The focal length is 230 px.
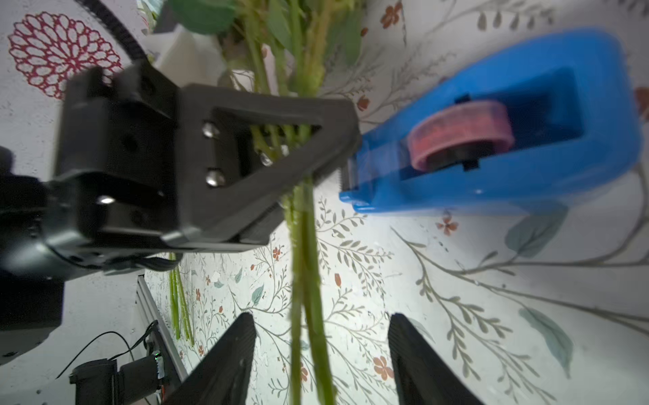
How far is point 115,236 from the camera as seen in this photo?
0.082 m

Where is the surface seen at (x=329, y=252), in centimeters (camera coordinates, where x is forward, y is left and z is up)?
(19.6, -0.7, -4.4)

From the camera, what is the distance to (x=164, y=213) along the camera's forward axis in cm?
9.2

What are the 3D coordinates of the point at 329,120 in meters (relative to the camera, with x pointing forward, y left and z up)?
(0.100, -0.003, 0.032)

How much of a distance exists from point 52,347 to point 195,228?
86.4cm

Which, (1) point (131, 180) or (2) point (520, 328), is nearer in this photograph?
(1) point (131, 180)

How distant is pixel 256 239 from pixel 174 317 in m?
0.403

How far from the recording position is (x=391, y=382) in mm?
154

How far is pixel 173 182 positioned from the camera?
0.093m

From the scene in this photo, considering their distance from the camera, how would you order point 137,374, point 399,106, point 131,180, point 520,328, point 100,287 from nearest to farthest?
point 131,180
point 520,328
point 399,106
point 137,374
point 100,287

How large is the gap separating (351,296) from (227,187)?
0.131 metres

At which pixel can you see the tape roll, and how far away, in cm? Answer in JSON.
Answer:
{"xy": [460, 132], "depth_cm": 8.4}

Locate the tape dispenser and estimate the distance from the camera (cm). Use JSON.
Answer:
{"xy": [509, 175], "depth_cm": 8.1}

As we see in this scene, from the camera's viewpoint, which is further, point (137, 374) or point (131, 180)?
point (137, 374)

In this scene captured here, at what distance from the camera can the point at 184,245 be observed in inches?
3.72

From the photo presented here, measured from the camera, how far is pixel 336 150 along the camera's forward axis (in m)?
0.103

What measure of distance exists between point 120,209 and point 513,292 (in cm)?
17.7

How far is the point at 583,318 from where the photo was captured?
0.099m

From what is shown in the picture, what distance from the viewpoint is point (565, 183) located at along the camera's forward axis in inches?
2.86
